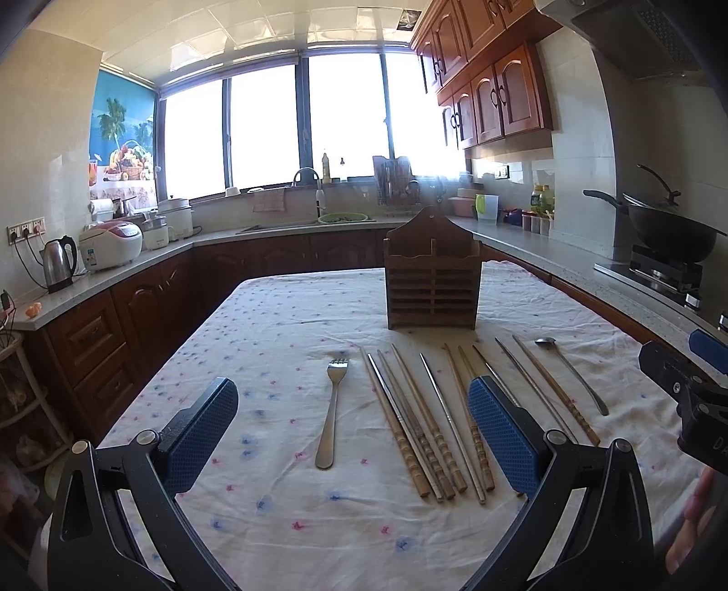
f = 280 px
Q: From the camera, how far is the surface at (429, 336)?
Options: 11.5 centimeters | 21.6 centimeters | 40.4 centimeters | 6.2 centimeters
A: 40.4 centimeters
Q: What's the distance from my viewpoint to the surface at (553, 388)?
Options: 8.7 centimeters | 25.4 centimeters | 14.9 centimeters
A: 25.4 centimeters
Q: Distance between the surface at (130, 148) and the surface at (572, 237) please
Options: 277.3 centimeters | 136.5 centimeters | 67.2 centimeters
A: 277.3 centimeters
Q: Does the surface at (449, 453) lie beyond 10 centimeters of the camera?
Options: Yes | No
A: Yes
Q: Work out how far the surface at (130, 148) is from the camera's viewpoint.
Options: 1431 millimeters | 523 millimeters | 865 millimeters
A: 1431 millimeters
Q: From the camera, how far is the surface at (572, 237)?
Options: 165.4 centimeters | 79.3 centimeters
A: 79.3 centimeters
